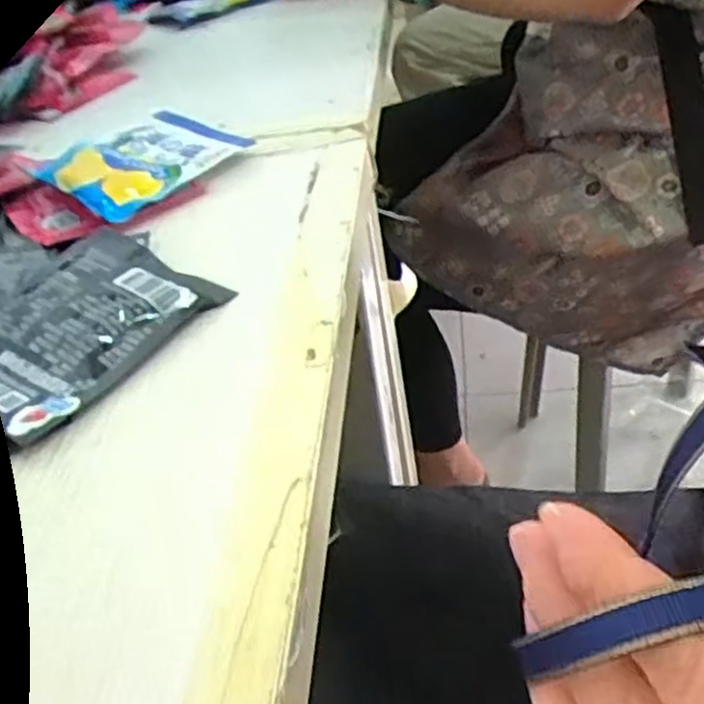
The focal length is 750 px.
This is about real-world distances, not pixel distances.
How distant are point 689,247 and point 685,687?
0.623 metres

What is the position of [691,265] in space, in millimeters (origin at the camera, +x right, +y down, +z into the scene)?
(320, -81, 709)

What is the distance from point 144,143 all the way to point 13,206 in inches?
3.16

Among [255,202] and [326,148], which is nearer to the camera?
[255,202]

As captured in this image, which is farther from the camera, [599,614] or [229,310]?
[229,310]

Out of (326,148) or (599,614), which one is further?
(326,148)

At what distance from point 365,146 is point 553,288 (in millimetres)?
378

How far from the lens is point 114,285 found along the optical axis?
0.313 metres

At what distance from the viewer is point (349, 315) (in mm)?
307

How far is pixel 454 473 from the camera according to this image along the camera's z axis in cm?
107.0

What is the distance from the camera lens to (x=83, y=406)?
0.270 m

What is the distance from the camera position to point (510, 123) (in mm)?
762

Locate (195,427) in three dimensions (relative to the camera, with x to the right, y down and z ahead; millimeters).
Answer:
(-54, 26, 259)

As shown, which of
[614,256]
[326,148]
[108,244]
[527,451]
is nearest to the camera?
[108,244]

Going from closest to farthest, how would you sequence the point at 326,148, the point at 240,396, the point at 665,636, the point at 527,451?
the point at 665,636 < the point at 240,396 < the point at 326,148 < the point at 527,451

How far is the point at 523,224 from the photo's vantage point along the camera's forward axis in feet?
2.332

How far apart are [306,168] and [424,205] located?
0.381 meters

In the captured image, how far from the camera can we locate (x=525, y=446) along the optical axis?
3.924 feet

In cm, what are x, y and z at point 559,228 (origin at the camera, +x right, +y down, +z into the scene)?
(19.2, -11.4, 69.7)

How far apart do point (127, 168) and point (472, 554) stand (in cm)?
29.0

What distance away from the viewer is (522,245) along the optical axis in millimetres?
721

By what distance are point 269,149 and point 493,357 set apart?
100.0 centimetres

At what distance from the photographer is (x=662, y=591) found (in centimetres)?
14.2
